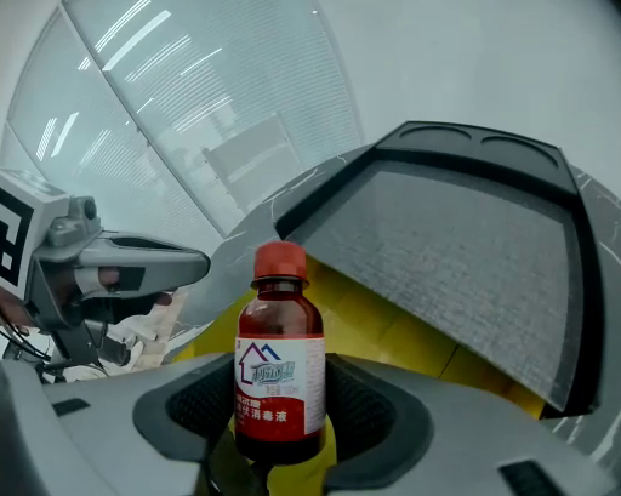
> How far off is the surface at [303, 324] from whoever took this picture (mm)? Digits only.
77
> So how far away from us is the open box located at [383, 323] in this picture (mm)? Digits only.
131
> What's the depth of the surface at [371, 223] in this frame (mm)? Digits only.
131
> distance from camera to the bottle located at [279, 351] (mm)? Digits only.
67
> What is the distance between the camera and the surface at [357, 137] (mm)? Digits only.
1029
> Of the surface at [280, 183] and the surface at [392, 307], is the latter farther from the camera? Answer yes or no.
No.
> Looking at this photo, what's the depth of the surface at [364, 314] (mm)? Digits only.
141
